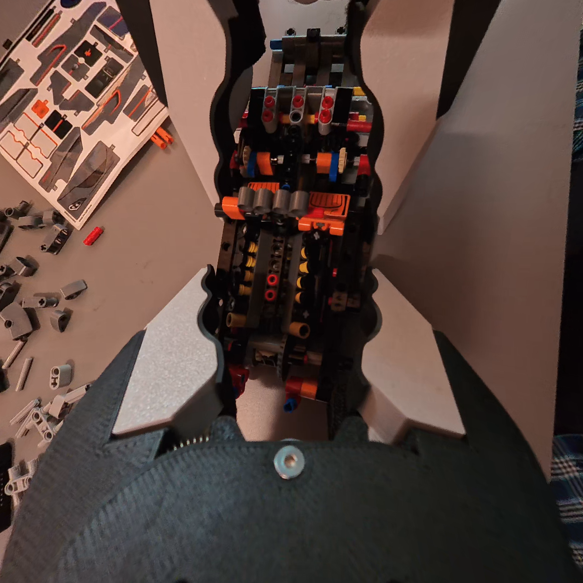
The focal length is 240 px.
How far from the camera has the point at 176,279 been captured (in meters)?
0.17

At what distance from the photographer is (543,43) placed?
5.87 inches

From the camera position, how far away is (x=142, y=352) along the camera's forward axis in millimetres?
78

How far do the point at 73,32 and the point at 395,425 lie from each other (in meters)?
0.34

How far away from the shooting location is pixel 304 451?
51 millimetres

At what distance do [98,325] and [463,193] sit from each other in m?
0.26

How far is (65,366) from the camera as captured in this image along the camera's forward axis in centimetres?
17.0

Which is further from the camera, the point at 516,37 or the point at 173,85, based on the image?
the point at 516,37

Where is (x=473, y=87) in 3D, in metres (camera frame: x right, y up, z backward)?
(0.114, 0.127, -0.153)

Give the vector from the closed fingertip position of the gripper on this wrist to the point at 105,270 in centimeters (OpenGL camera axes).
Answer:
(-13.5, 0.0, -2.6)

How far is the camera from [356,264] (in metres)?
0.14

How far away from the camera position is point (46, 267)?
0.18m

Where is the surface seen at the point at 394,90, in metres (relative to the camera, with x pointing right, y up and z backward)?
(0.035, 0.068, -0.082)

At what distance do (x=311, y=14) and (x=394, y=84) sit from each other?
159mm

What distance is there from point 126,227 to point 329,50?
6.94 inches

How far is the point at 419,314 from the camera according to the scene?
0.09 m

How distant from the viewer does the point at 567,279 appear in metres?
0.14

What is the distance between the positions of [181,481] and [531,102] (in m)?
0.24

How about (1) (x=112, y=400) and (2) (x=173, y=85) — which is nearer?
(1) (x=112, y=400)

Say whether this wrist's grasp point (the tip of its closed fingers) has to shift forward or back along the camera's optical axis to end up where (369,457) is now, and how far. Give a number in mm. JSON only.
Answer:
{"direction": "back", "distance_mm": 102}

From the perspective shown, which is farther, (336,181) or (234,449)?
(336,181)

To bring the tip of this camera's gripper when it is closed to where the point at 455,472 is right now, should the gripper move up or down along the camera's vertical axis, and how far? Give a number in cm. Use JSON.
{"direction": "down", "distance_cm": 5.3}

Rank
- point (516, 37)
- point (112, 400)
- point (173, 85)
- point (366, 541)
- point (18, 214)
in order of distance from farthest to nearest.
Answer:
1. point (18, 214)
2. point (516, 37)
3. point (173, 85)
4. point (112, 400)
5. point (366, 541)

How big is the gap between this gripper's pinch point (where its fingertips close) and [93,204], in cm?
15.6

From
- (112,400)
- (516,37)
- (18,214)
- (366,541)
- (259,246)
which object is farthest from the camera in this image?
(18,214)

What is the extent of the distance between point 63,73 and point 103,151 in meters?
0.08

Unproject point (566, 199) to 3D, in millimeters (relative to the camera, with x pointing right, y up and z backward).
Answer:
(157, 53, -140)
